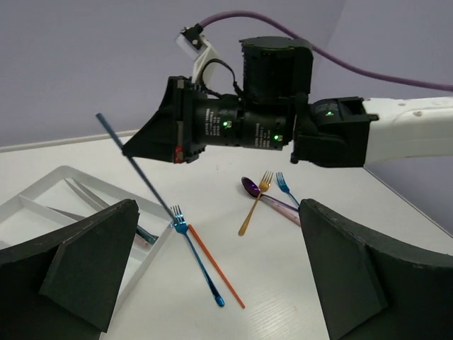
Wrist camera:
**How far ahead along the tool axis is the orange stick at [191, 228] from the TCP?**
The orange stick at [191, 228] is 0.180 m ahead.

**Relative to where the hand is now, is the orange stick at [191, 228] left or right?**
Left, I think.

